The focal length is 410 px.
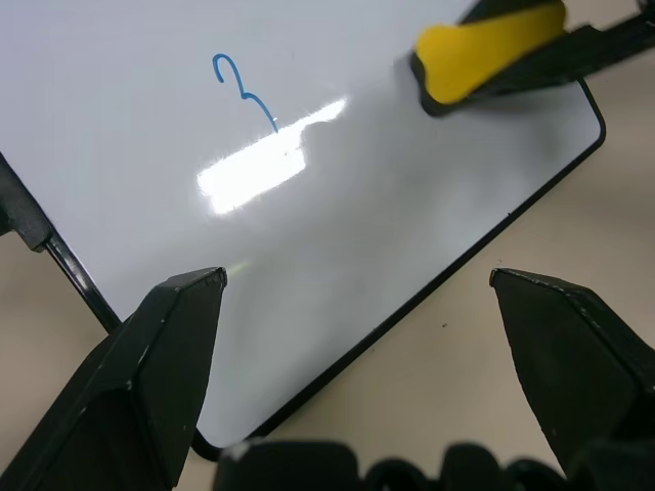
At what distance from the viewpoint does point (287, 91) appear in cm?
16.5

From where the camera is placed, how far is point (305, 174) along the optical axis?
0.164 meters

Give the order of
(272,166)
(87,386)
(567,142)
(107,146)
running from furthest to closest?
(567,142), (272,166), (107,146), (87,386)

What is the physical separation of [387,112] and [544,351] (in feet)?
0.431

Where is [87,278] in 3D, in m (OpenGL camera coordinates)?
(-0.079, -0.010, -0.132)

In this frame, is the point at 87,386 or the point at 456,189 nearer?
the point at 87,386

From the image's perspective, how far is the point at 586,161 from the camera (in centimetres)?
22.8

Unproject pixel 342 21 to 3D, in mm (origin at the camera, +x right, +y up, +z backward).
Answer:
(7, 100, -177)

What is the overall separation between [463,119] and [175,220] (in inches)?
5.63

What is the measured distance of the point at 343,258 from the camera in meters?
0.168

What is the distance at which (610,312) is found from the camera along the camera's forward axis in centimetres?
7.1

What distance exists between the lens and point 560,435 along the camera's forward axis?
76mm

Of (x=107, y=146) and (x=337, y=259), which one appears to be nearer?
(x=107, y=146)

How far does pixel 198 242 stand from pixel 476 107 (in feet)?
0.494

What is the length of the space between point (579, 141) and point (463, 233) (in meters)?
0.104

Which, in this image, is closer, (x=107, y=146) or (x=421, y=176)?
(x=107, y=146)

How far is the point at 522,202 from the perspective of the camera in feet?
0.687

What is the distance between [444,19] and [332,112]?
85 mm

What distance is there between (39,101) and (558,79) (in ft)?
0.624

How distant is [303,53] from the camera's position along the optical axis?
169 mm

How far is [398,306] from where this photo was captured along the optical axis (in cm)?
17.5

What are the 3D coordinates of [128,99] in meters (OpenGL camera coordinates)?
(-0.070, 0.053, -0.142)

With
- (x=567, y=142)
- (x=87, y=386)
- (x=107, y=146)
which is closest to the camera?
(x=87, y=386)
